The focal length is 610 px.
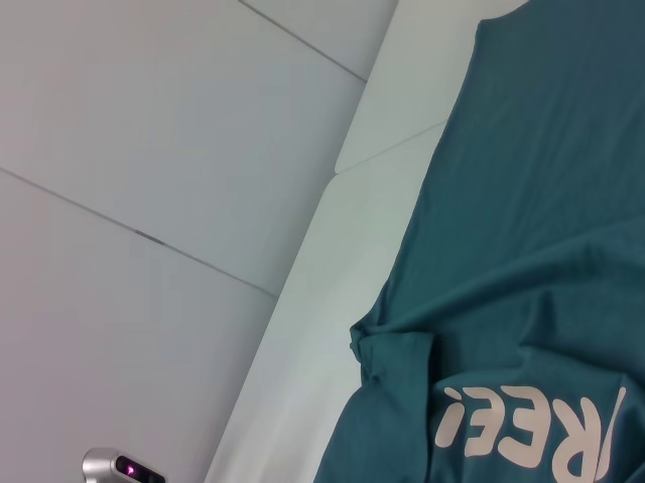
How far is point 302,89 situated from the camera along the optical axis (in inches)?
40.11

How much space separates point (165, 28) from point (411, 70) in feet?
1.24

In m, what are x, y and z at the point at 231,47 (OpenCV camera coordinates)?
(-0.154, -0.312, 0.973)

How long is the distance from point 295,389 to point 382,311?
0.19 m

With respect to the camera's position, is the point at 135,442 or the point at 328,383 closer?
the point at 328,383

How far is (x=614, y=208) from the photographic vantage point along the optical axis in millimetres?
392

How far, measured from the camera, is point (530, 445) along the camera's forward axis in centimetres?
36.4

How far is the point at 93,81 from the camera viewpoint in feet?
2.92

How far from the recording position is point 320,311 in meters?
0.77

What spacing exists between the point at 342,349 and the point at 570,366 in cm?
35.2

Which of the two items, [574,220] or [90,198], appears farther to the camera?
[90,198]

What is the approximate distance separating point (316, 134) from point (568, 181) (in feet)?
2.07

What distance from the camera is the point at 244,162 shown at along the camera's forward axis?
97.6 cm

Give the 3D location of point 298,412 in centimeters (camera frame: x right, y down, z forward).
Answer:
(-3.4, 19.0, 69.3)

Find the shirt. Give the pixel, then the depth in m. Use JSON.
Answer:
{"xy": [524, 231], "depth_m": 0.461}

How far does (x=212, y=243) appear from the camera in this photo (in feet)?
3.12

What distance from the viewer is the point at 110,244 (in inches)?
35.19

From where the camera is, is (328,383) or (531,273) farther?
(328,383)
